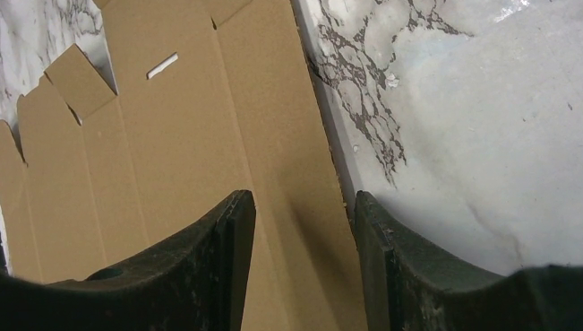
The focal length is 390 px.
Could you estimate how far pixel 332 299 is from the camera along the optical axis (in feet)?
0.536

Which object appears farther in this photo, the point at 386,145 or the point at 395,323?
the point at 386,145

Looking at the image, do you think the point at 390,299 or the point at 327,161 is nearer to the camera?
the point at 390,299

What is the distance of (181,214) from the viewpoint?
21.4cm

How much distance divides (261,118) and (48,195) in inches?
8.37

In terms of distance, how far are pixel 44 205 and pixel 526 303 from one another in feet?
1.126

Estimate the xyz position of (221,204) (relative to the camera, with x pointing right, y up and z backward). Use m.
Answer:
(-0.022, -0.013, -0.128)

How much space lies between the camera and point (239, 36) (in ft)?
0.594

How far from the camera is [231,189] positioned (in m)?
0.191

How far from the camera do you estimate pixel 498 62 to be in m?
0.120

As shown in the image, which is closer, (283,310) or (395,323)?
(395,323)

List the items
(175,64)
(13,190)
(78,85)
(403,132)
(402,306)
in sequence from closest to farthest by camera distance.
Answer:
(402,306) → (403,132) → (175,64) → (78,85) → (13,190)

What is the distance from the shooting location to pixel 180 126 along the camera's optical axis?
210 mm

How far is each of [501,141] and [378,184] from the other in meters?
0.047

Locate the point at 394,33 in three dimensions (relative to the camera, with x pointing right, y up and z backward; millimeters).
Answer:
(38, 49, -139)

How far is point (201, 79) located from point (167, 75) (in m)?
0.027

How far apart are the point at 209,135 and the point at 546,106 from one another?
14.7 centimetres

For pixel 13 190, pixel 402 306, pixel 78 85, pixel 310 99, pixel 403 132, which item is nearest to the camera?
pixel 402 306

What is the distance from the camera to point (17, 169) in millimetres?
329

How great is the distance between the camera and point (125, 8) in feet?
0.758

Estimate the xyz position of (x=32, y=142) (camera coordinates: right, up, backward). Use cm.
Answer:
(-19.9, 1.8, -31.1)

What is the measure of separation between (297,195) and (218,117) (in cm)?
5.8

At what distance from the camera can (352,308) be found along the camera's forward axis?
0.158m
